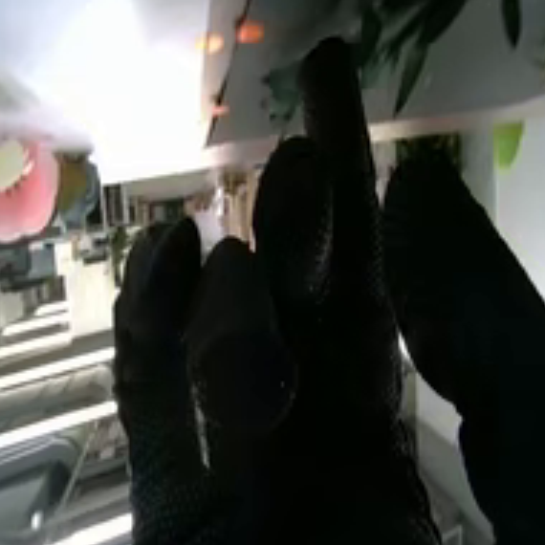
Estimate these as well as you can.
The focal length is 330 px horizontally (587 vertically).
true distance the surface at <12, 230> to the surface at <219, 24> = 16 cm
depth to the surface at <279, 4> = 13 cm
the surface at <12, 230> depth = 20 cm
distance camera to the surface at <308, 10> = 14 cm
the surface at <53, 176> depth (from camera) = 22 cm
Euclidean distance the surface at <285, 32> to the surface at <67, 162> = 19 cm
